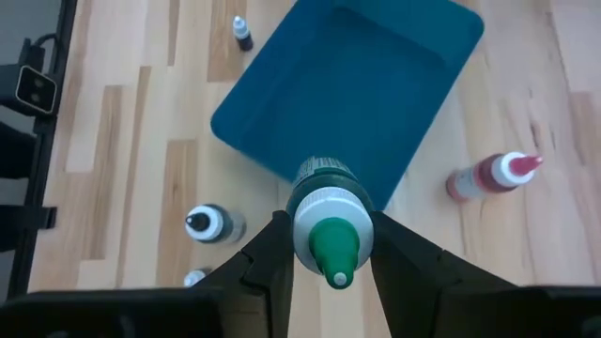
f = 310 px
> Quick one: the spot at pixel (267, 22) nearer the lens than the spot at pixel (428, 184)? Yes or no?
no
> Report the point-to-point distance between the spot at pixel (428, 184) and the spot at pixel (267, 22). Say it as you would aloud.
two hundred eighty-eight millimetres
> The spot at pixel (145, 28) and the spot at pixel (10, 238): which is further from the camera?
the spot at pixel (145, 28)
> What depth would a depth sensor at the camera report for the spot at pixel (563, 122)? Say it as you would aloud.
three hundred fifty-six millimetres
